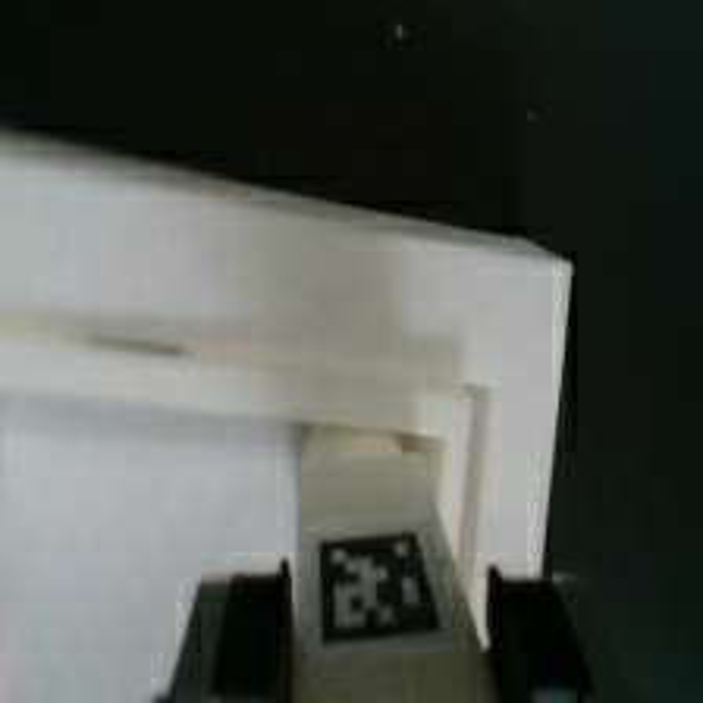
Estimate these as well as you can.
For my depth test, please say which of point 654,284 and point 349,484 is the farther object.
=> point 654,284
For my depth test, please say which of point 205,387 and point 23,494 is the farther object.
=> point 23,494
Need depth of point 290,331 from the camera. (in centimetres) Just the number.
=> 11.9
Measure point 224,164 to point 23,494, straight line. (in centimetres) Just the number.
=> 7.6
How far is point 550,343 from me, looking through this camera (centimetres)? Just the number.
=> 13.2
Report the point-to-point distance between point 205,387 and point 654,284. (in centimetres) Just the number.
=> 14.4
Point 224,164 closer than 10 cm to the lens?
=> No
How far does point 550,343 sit from point 290,331 (centimetres)? Just the number.
=> 6.9
